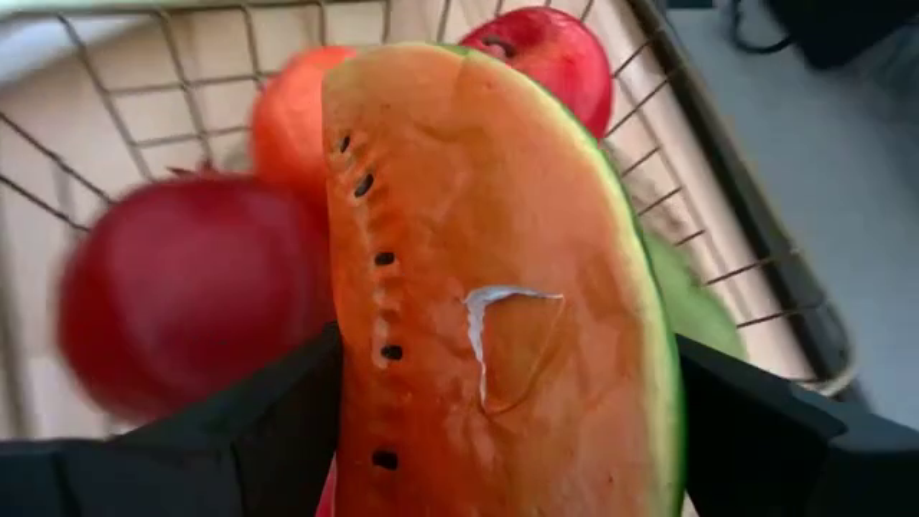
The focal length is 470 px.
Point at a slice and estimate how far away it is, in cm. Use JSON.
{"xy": [511, 399], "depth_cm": 7.7}
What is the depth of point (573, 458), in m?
0.073
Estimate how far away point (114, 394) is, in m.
0.123
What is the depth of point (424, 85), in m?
0.094
